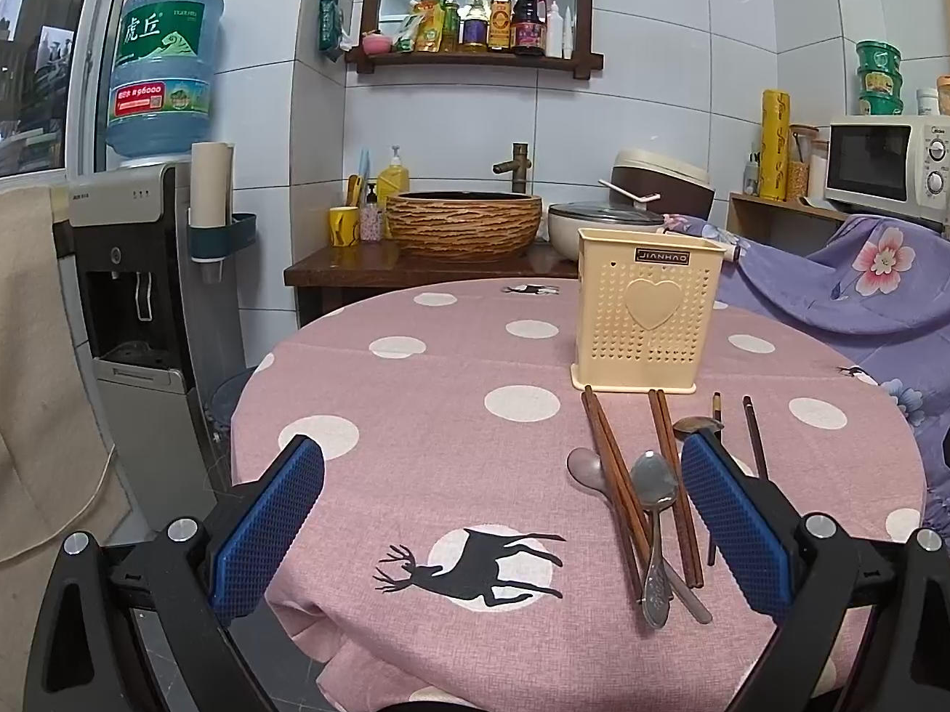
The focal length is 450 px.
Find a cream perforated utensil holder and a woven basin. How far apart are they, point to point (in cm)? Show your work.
Cream perforated utensil holder: pixel (647, 288), depth ≈ 40.2 cm
Woven basin: pixel (461, 226), depth ≈ 93.1 cm
Difference in the image plane ≈ 27.1 cm
Depth difference = 93.1 − 40.2 = 52.9 cm
Straight-line distance = √(difference in the image plane² + depth difference²) = √(27.1² + 52.9²) = 59.4 cm
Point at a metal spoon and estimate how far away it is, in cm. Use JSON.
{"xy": [655, 485], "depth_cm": 28.4}
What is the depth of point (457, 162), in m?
1.301
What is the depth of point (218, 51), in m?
0.786
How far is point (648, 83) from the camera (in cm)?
125.3
